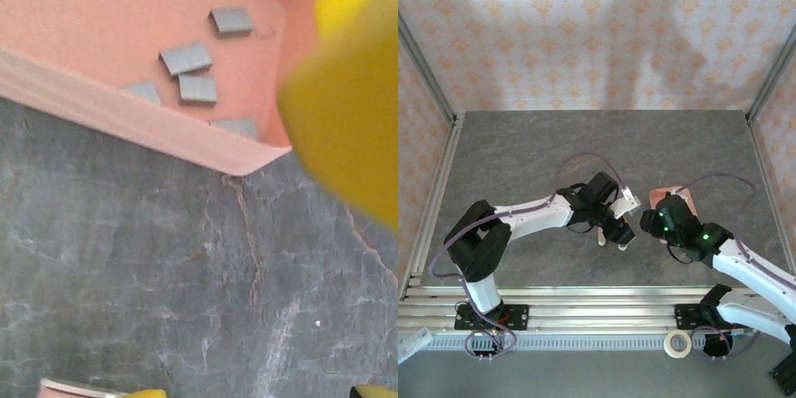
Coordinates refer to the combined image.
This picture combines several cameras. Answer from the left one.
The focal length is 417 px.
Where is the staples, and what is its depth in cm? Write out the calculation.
Pixel: (185, 58)
Edge pixels: (163, 64), (208, 55)
Size in the image = √((208 - 163)² + (64 - 55)²) = 46 px
Actual size ≈ 2.3 cm
Depth = focal length · actual size / size in the image = 417 · 2.3 / 46 = 20.8 cm
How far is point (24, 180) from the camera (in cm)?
16.3
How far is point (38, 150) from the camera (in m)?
0.168
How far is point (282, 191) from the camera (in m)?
0.208
